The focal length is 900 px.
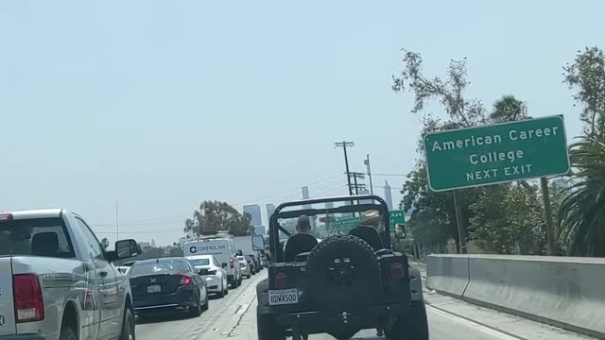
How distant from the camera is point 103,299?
9.85 meters

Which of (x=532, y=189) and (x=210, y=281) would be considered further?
(x=532, y=189)

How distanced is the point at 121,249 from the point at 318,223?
4189 millimetres

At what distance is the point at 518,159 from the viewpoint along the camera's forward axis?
22.3 meters

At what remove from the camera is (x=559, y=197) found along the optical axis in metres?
35.0

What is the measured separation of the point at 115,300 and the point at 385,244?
4.27m

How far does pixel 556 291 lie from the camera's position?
45.2 feet

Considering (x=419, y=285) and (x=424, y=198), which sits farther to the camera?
(x=424, y=198)

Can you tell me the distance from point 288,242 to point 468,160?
39.6 ft

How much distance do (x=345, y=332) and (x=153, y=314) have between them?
11785 mm

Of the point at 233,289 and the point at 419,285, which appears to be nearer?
the point at 419,285

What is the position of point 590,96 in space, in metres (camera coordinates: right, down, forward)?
(13.38, -3.40, 41.84)

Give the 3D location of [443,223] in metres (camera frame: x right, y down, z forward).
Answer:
(7.97, 3.01, 50.78)

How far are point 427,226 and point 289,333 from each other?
130 feet

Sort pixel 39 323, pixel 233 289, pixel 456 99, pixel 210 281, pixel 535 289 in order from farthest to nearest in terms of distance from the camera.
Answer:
pixel 456 99
pixel 233 289
pixel 210 281
pixel 535 289
pixel 39 323

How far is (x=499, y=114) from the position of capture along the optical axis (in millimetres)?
43906

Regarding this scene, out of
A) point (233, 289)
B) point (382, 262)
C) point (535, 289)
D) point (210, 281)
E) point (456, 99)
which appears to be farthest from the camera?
point (456, 99)

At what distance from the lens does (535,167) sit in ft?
72.8

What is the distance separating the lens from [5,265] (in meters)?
7.11

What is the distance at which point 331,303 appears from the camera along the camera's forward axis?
425 inches

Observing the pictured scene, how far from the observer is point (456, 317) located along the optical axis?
16.7 metres

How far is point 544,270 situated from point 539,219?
22.4 metres

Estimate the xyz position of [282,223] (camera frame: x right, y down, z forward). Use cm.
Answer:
(-30, 79, 1330)
